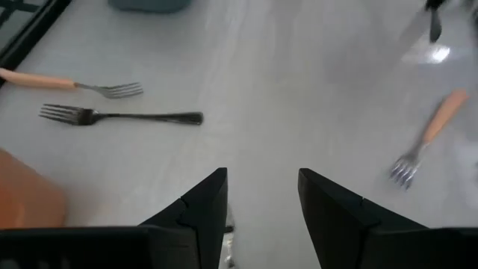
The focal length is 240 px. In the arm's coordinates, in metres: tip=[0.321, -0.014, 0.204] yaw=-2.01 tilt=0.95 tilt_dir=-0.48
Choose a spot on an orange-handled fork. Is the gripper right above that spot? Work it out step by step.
Orange-handled fork: at (75, 84)
Spot straight below the gripper: (239, 251)
Offset right in the picture ≈ -0.244 m
Offset up in the picture ≈ 0.213 m
Picture right, in the arm's axes = (cos(yaw), sin(yaw)) = (cos(-2.01), sin(-2.01)) = (-0.425, -0.905)
Picture up, in the arm's axes = (-sin(yaw), cos(yaw)) = (0.905, -0.425)
Move = offset right × picture right + offset up × picture up = -0.244 × (-0.425, -0.905) + 0.213 × (0.905, -0.425) = (0.296, 0.130) m
New position = tip + move = (0.321, -0.014) + (0.296, 0.130) = (0.617, 0.116) m
Distance to move = √(0.296² + 0.130²) = 0.323 m
Lined up (within 0.02 m)? 0.323 ≥ 0.02, so no
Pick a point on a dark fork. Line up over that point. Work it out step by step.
Dark fork: at (119, 116)
Spot straight below the gripper: (239, 251)
Offset right in the picture ≈ -0.173 m
Offset up in the picture ≈ 0.169 m
Picture right, in the arm's axes = (cos(yaw), sin(yaw)) = (cos(-2.01), sin(-2.01)) = (-0.425, -0.905)
Picture up, in the arm's axes = (-sin(yaw), cos(yaw)) = (0.905, -0.425)
Move = offset right × picture right + offset up × picture up = -0.173 × (-0.425, -0.905) + 0.169 × (0.905, -0.425) = (0.226, 0.085) m
New position = tip + move = (0.321, -0.014) + (0.226, 0.085) = (0.547, 0.071) m
Distance to move = √(0.226² + 0.085²) = 0.241 m
Lined up to begin with (within 0.02 m)? 0.241 ≥ 0.02, so no
